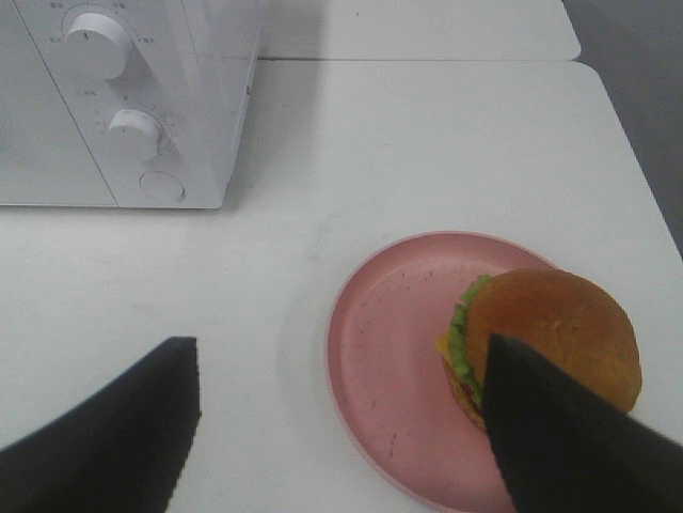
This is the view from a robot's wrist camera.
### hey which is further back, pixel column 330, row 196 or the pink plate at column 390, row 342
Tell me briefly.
Pixel column 330, row 196, I'd say.

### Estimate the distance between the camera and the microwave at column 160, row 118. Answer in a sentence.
That's 39.5 centimetres.

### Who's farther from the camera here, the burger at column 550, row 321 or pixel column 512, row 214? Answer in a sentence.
Pixel column 512, row 214 lies farther out.

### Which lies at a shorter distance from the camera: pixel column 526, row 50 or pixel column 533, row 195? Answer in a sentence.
Pixel column 533, row 195 is closest.

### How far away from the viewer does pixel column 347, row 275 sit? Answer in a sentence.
Pixel column 347, row 275 sits about 45.4 centimetres away.

